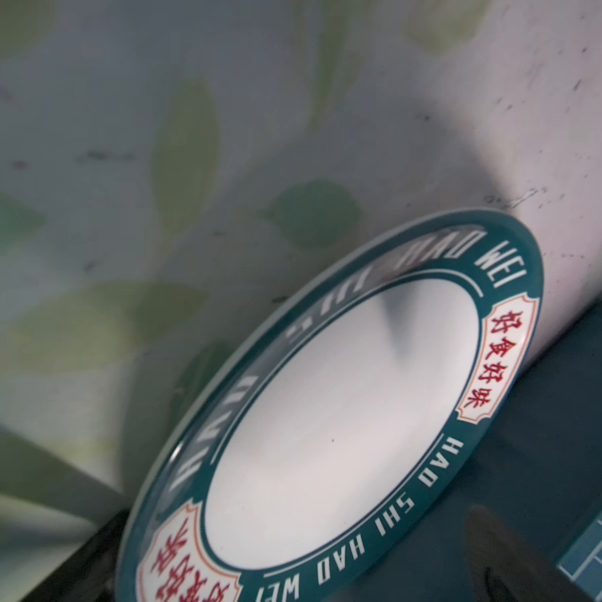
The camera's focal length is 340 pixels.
Operator: Does the lettered plate located at (333, 427) sit on the left-hand side of the gripper in this picture? Yes or no?
Robot: no
Operator: What's the distance from my viewpoint to the lettered plate located at (333, 427)? Roughly is fine.
Robot: 12 centimeters
